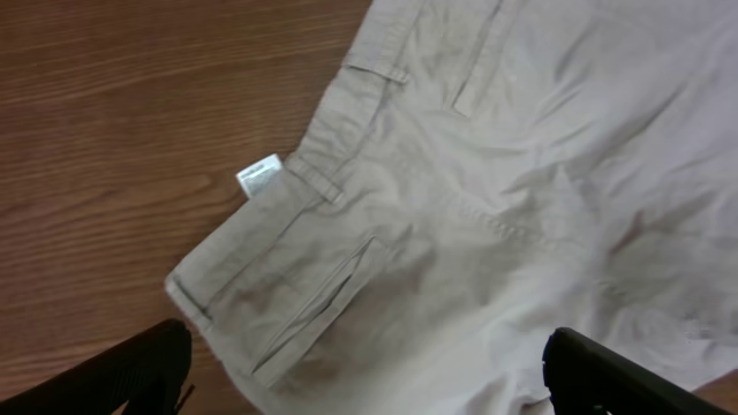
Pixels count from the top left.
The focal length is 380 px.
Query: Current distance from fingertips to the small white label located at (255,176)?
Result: 24.5 cm.
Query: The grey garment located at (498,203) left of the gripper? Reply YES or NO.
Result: NO.
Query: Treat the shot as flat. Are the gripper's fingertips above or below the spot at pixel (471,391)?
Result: Above.
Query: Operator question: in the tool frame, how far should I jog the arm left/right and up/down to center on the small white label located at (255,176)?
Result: Left by 9.6 cm / down by 4.2 cm.
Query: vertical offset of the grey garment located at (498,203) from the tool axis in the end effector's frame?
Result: Down by 6.6 cm.
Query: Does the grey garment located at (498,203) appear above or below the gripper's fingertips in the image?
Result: Above.
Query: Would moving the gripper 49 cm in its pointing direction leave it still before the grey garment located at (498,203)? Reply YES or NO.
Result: NO.
